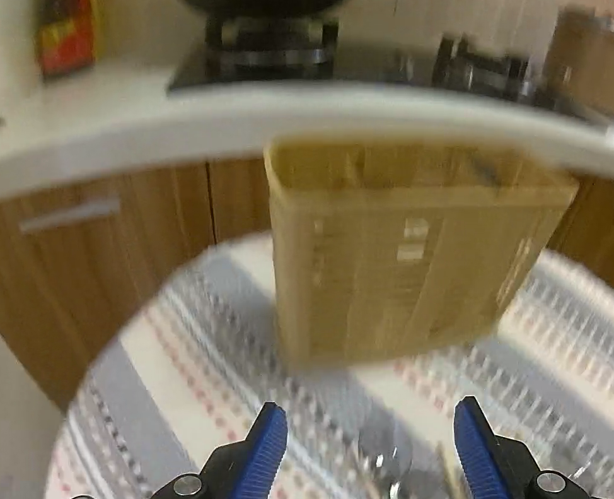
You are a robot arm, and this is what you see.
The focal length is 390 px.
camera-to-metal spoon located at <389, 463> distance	0.213 meters
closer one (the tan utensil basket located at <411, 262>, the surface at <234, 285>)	the tan utensil basket located at <411, 262>
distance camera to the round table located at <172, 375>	0.261 meters
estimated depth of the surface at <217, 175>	0.419 meters
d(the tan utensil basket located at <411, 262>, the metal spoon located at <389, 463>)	0.128 meters
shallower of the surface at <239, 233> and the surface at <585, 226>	the surface at <239, 233>
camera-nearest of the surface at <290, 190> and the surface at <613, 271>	the surface at <290, 190>
